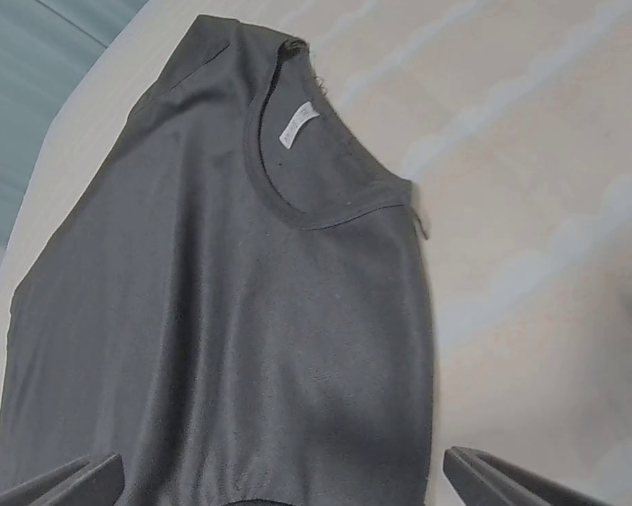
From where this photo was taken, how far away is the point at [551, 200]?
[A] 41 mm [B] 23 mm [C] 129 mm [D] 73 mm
C
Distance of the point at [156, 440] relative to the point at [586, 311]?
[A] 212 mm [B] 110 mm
A
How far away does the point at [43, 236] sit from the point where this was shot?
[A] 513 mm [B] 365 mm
A
